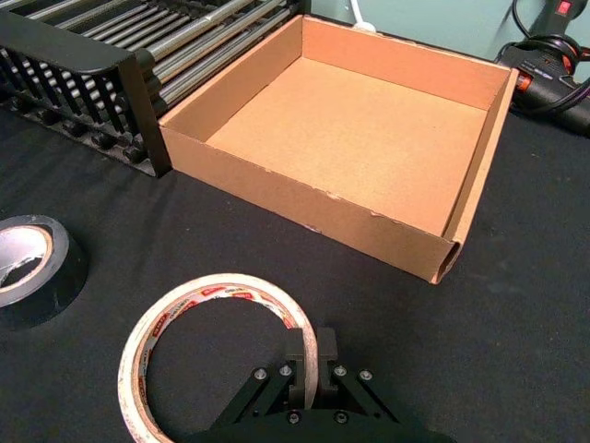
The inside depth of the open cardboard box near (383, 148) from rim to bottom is 3.8 cm.
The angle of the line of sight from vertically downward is 39 degrees.
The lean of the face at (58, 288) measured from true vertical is 1 degree.
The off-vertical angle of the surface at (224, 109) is 1 degree.
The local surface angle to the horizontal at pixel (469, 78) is 87 degrees.
